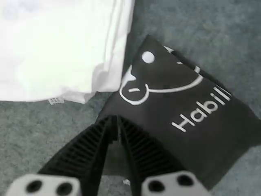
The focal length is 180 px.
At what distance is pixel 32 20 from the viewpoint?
0.512 feet

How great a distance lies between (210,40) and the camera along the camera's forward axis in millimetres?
187

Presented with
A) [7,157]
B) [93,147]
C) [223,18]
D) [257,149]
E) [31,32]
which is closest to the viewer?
[93,147]

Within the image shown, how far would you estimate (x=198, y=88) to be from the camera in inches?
6.96

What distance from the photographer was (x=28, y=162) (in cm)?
21.5

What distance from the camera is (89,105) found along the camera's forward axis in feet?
0.650

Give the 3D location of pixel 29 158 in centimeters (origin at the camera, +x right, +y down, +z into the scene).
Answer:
(-11.3, 7.2, 21.4)

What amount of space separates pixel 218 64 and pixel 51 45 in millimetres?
165

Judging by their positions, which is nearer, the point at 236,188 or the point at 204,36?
the point at 204,36

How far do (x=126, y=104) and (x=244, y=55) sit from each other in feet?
0.442

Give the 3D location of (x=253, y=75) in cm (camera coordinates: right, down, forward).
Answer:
(13.8, -2.3, 20.5)

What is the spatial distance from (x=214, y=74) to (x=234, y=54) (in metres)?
0.028

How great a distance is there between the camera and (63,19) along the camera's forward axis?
15.6 centimetres

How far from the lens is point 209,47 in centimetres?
18.9

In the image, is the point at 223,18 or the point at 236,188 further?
the point at 236,188

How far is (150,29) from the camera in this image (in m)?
0.177
